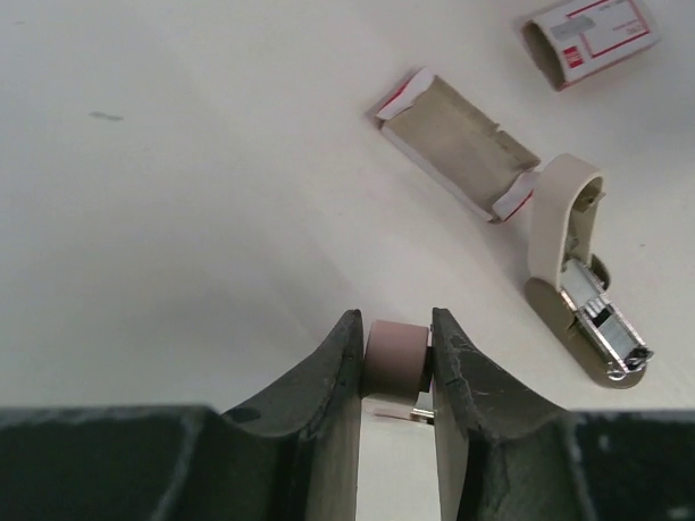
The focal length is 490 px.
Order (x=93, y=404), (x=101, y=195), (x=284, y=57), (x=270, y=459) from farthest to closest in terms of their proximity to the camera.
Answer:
(x=284, y=57) → (x=101, y=195) → (x=93, y=404) → (x=270, y=459)

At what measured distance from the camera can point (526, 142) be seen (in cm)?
23.5

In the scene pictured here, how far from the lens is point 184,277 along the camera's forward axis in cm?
20.8

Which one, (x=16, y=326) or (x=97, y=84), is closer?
(x=16, y=326)

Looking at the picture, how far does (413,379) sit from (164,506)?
3.72 inches

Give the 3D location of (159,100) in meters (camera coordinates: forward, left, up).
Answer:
(0.228, 0.082, 0.071)

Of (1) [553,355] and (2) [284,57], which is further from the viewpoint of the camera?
(2) [284,57]

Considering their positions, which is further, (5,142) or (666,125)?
(666,125)

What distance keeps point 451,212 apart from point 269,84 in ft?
0.339

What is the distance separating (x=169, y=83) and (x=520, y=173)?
0.167 m

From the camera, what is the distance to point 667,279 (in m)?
0.221

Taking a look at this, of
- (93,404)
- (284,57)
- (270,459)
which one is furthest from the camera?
(284,57)

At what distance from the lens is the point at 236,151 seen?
0.224 m

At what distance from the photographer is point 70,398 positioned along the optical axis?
0.638ft

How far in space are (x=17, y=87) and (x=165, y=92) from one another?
59mm

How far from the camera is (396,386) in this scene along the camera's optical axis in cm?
12.4

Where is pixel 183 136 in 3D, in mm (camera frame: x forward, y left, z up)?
(224, 71, 54)

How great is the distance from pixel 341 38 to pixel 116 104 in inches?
4.22

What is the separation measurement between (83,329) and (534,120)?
0.221m

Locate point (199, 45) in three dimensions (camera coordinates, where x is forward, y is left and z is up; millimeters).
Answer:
(237, 68, 100)

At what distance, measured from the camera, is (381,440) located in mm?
196

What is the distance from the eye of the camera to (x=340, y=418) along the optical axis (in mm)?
90

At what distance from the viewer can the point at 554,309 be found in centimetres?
20.0
